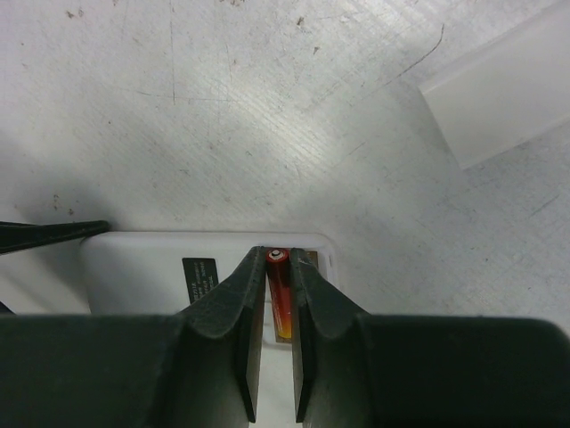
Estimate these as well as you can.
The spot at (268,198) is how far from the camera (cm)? 15.6 centimeters.
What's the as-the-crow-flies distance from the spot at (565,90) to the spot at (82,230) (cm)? 19.9 centimeters.
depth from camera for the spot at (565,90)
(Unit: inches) 3.6 inches.
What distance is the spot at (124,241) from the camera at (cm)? 16.9 centimeters.
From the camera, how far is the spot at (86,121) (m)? 0.173 meters.
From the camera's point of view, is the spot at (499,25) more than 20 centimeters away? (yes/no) No.
